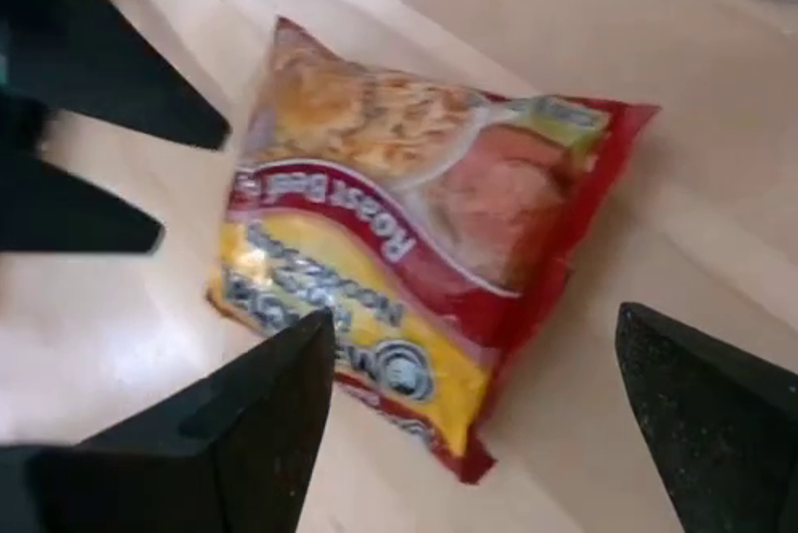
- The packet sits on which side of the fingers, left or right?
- It's left for the packet.
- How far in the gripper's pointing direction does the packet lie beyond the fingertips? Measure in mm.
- 47 millimetres.
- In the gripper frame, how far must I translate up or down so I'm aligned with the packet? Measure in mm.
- That's 6 millimetres up, gripper frame.
